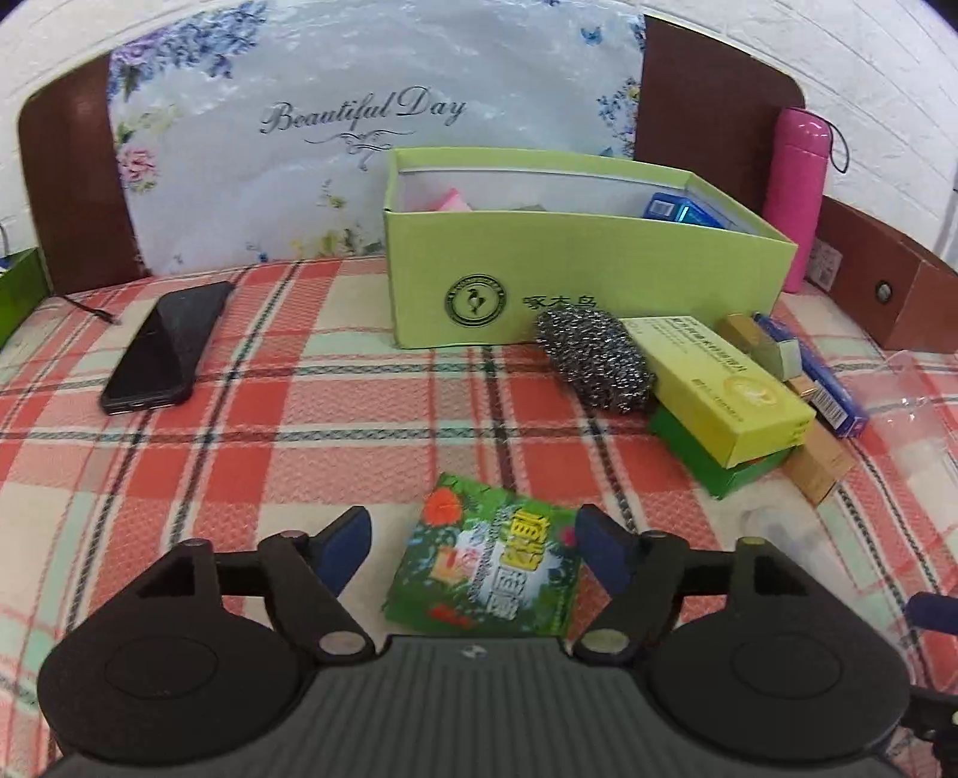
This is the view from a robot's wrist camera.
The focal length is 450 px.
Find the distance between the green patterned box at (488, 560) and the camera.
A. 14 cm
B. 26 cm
A
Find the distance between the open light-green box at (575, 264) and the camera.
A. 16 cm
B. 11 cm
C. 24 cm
C
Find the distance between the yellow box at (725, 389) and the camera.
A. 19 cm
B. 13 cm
A
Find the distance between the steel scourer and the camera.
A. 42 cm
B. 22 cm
B
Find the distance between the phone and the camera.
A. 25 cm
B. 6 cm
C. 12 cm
A
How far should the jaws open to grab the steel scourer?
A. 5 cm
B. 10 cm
A
